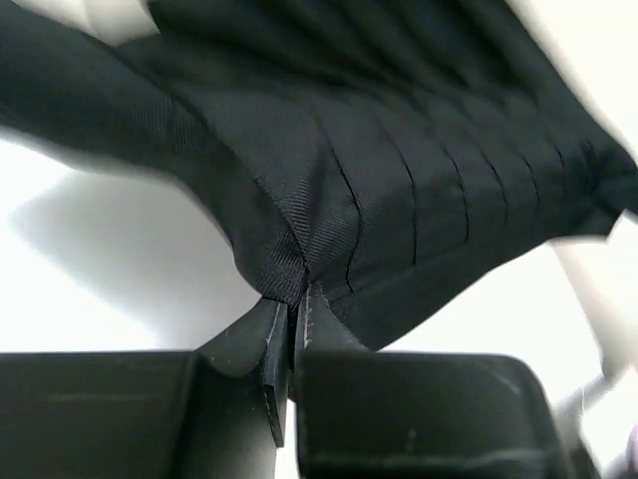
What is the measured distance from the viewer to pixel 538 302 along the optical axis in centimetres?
66.0

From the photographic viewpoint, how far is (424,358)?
0.110 feet

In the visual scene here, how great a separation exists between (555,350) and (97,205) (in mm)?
708

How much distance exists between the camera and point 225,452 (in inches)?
2.21

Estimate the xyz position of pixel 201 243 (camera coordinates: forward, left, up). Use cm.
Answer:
(46.1, 12.9, -0.1)

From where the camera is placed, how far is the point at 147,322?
16.23 inches

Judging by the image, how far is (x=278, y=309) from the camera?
0.109m

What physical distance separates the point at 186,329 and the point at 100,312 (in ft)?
0.290

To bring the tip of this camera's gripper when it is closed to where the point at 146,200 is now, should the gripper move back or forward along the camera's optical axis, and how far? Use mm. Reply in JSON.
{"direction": "forward", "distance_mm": 302}

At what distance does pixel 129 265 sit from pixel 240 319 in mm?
369

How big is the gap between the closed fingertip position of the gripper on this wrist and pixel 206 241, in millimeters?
337

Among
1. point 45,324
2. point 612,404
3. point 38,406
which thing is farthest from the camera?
point 612,404

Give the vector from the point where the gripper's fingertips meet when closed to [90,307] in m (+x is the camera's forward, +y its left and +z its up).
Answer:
(0.246, 0.220, -0.049)

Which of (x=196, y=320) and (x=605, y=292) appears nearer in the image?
(x=196, y=320)

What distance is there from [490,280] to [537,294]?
10.7cm

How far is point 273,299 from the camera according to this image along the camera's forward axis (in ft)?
0.385

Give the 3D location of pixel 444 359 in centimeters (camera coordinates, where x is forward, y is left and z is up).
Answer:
(3.3, -1.1, -1.0)

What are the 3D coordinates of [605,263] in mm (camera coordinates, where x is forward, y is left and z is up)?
(686, -522, -37)

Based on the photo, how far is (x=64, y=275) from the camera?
395mm

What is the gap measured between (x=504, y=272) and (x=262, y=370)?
2.191 ft

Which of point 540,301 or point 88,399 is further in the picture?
point 540,301

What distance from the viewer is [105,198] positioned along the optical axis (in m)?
0.433

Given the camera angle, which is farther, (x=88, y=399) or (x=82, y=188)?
(x=82, y=188)

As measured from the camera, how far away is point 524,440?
2.9 centimetres

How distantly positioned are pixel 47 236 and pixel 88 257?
45mm

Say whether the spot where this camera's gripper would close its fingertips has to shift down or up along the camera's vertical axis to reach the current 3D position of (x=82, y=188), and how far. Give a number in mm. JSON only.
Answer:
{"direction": "up", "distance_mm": 77}

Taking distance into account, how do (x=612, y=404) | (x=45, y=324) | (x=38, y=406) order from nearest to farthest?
(x=38, y=406) → (x=45, y=324) → (x=612, y=404)
